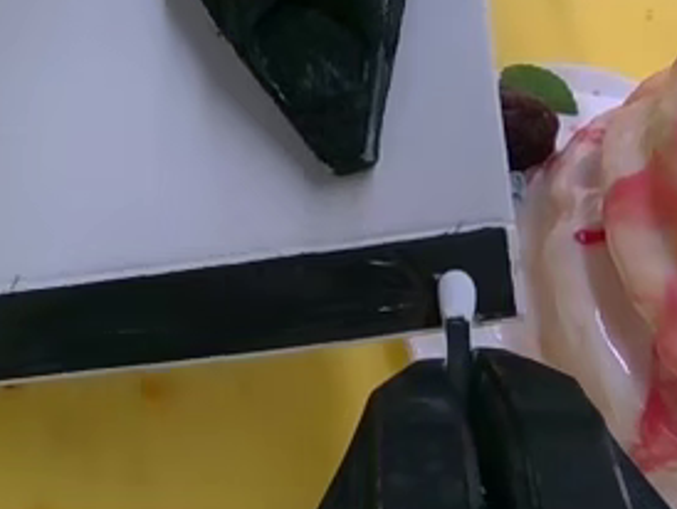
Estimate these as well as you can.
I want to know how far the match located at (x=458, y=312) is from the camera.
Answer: 111 mm, roughly.
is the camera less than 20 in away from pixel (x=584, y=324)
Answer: Yes.
